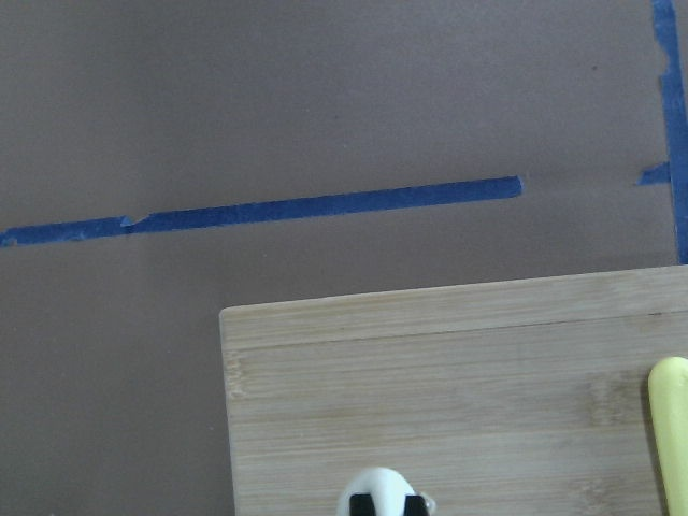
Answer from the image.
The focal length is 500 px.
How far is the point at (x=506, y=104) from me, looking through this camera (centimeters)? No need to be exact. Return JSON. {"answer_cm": 24}
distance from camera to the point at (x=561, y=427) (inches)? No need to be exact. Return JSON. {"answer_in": 9}
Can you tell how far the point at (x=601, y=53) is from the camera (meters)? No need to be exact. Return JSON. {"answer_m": 0.24}
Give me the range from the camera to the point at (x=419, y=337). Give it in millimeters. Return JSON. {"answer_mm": 224}
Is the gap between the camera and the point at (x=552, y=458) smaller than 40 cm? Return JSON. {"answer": true}
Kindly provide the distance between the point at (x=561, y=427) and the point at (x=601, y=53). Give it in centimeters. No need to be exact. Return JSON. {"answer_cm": 17}
